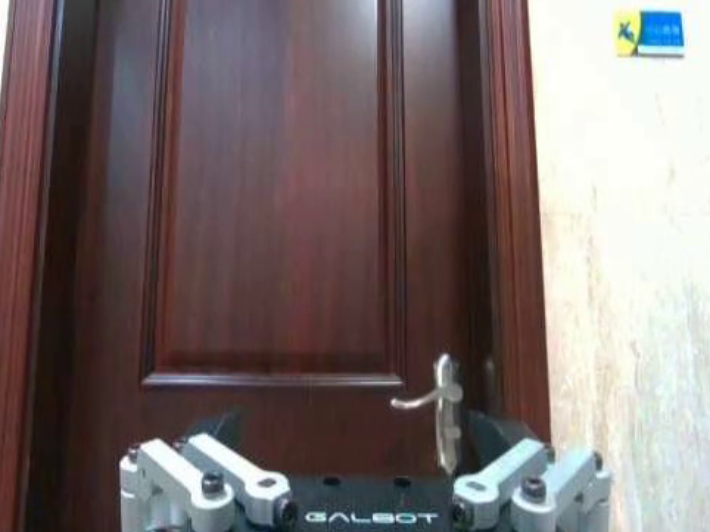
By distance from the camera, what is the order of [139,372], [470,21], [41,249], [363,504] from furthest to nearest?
[470,21] > [139,372] > [41,249] > [363,504]

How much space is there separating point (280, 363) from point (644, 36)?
757 millimetres

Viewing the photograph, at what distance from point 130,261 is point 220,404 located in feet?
0.804

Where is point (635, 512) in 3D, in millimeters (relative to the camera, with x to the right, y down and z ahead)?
(421, 278, 735)

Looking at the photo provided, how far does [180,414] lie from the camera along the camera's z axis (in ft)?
2.569

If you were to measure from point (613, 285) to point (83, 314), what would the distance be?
2.871ft

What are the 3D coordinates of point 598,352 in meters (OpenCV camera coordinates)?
(0.380, 0.102, 0.762)

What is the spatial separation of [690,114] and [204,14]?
869mm

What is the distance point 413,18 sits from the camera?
917 millimetres

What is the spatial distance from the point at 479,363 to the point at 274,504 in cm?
71.6

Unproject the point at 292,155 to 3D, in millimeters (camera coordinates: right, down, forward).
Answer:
(-115, -152, 865)

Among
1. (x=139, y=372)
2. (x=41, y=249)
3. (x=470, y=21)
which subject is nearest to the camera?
(x=41, y=249)

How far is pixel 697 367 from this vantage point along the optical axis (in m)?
0.771

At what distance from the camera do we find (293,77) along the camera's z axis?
34.83 inches

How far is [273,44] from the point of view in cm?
89.0

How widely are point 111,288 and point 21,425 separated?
20.9 cm

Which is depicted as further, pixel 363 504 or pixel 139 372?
pixel 139 372

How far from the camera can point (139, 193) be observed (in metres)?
0.827

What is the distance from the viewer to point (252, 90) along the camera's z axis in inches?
34.43

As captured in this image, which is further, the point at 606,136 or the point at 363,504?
the point at 606,136

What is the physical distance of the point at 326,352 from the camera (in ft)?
2.700

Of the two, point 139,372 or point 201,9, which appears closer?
point 139,372

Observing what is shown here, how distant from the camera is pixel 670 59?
840 mm
